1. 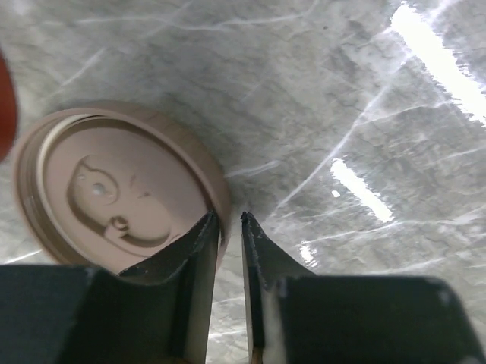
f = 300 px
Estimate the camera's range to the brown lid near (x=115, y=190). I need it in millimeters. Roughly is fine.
About 159 millimetres
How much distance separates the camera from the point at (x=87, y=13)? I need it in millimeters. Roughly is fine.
About 127 millimetres
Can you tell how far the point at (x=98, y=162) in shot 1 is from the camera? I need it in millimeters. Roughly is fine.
About 153 millimetres
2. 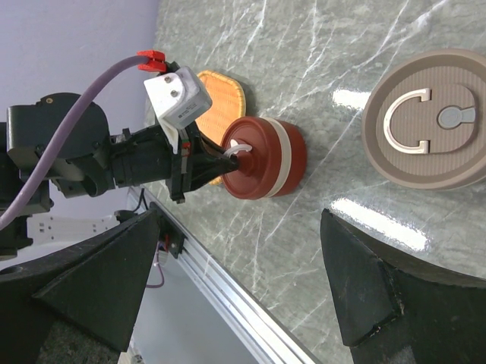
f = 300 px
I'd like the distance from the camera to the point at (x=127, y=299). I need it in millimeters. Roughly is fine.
About 112 millimetres
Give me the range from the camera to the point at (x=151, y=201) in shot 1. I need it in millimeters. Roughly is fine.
About 157 millimetres
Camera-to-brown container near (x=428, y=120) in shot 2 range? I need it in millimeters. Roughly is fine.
About 245 millimetres
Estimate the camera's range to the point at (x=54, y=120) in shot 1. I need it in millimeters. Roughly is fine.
About 145 millimetres
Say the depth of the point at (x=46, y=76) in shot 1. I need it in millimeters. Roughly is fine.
About 144 millimetres
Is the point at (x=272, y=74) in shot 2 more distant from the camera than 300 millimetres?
Yes
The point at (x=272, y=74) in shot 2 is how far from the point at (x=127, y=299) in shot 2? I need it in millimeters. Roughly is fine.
About 430 millimetres
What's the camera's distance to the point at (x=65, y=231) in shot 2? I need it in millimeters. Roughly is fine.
About 549 millimetres
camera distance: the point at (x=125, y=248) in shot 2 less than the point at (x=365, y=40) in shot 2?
Yes
